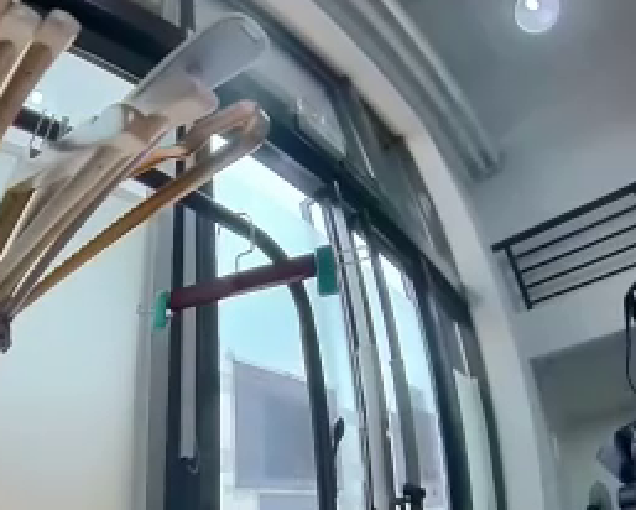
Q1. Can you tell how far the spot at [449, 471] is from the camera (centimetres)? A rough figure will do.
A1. 159

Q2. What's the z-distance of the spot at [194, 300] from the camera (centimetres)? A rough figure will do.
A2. 46

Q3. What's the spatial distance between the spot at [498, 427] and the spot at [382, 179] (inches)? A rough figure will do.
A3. 72

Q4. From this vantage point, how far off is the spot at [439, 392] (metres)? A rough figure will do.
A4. 1.84

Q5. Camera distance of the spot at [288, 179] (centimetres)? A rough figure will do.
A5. 156

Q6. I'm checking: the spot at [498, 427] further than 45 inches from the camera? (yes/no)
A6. Yes.

